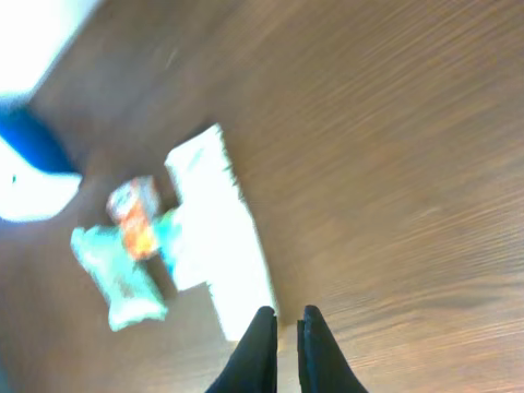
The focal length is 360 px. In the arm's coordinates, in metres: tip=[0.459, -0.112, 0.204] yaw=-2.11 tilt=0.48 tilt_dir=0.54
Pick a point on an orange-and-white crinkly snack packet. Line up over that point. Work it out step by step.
Orange-and-white crinkly snack packet: pixel (132, 201)
Spot straight below the gripper: (396, 189)
Gap right in the image ≈ -0.267 m
Gap up in the image ≈ -0.033 m
Image right, in the arm's axes = (cos(yaw), sin(yaw)) = (cos(-2.11), sin(-2.11)) = (-0.513, -0.858)
Image up, in the arm's axes = (-sin(yaw), cos(yaw)) = (0.858, -0.513)
Move = gap right · image right + gap up · image up = -0.267 · (-0.513, -0.858) + (-0.033) · (0.858, -0.513) = (0.109, 0.246) m
New position = tip + move = (0.459, -0.112) + (0.109, 0.246) = (0.568, 0.134) m
Length of the move = √(0.109² + 0.246²) = 0.269 m
Already lined up (within 0.02 m)? 0.269 ≥ 0.02, so no
